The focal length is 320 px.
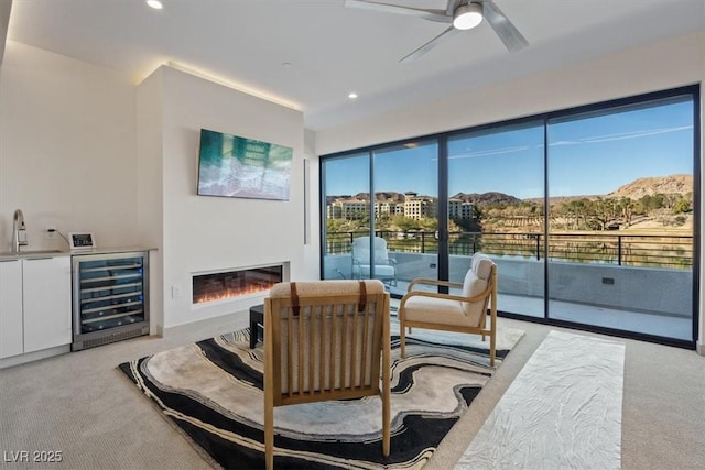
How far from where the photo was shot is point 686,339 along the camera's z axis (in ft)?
10.4

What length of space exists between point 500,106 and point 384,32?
1.97 m

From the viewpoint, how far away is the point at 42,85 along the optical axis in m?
3.22

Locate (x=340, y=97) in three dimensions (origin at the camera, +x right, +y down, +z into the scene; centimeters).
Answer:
(-16, -192, 443)

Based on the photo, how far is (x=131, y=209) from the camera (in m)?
3.83

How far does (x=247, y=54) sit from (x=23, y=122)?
229cm

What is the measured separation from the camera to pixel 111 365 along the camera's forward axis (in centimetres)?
271

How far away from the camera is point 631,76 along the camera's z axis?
325cm

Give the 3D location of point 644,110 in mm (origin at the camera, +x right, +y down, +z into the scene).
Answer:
(3123, -1329, 3391)

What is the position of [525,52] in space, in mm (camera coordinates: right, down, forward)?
(1781, -1877, 3260)

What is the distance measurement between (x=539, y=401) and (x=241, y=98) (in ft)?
14.2

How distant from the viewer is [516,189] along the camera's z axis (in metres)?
4.18

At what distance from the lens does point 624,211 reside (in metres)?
3.57

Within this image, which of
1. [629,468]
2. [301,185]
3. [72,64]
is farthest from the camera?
[301,185]

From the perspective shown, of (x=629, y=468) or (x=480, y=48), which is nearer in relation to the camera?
(x=629, y=468)

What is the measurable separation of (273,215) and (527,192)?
3.39m

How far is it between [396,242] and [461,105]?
2.29 m

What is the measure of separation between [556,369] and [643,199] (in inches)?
87.9

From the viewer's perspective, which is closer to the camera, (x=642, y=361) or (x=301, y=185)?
(x=642, y=361)

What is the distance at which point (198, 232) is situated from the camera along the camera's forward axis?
368cm

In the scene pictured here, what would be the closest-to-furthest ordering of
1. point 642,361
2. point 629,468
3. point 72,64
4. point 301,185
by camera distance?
point 629,468 < point 642,361 < point 72,64 < point 301,185

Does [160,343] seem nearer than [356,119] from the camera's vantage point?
Yes

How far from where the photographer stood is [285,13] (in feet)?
8.64
